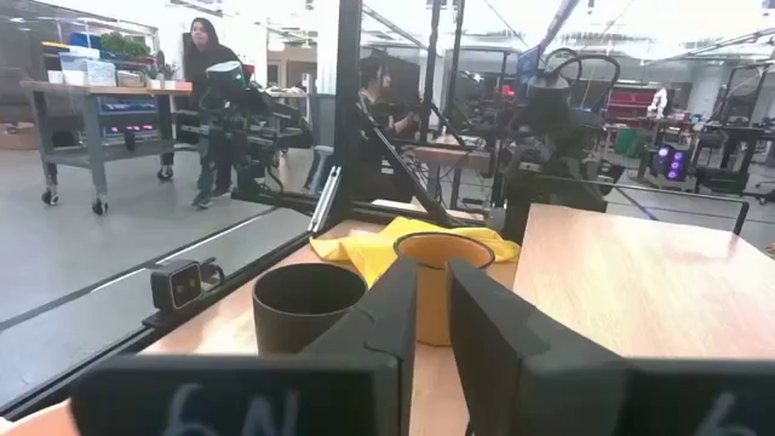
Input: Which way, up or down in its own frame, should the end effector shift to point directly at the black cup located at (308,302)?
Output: down
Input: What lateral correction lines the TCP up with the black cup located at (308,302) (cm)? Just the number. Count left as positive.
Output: +6.9
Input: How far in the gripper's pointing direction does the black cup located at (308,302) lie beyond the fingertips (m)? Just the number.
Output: 0.160
